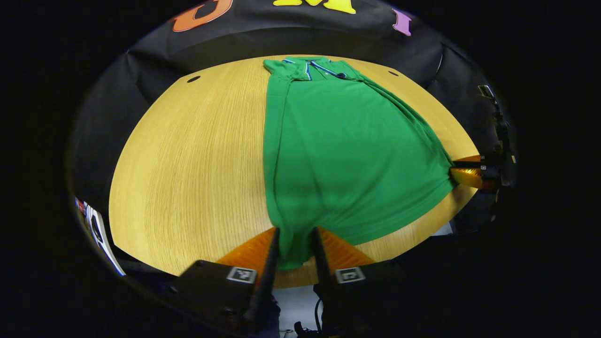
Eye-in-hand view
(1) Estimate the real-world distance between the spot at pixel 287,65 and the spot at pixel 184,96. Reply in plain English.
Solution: A straight line from the spot at pixel 287,65 to the spot at pixel 184,96 would be 12 inches long.
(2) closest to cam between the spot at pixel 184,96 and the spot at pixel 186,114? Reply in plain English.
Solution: Of the spot at pixel 184,96 and the spot at pixel 186,114, the camera is closer to the spot at pixel 186,114.
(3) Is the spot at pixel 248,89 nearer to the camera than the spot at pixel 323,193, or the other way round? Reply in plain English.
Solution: Comparing the spot at pixel 323,193 with the spot at pixel 248,89, the nearer to the camera is the spot at pixel 323,193.
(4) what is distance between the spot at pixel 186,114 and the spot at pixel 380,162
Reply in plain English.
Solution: The segment joining the spot at pixel 186,114 and the spot at pixel 380,162 has a length of 14 inches.
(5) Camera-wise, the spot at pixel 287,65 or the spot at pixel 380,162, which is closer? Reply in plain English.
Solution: Out of the spot at pixel 287,65 and the spot at pixel 380,162, closest to the camera is the spot at pixel 380,162.
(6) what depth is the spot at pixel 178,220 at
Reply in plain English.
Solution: The z-distance from the camera to the spot at pixel 178,220 is 5 inches.
